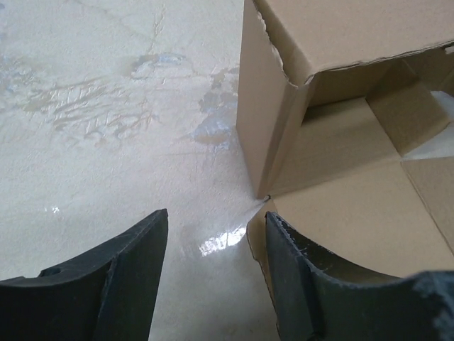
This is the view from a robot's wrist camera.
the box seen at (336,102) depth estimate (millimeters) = 218
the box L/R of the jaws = right
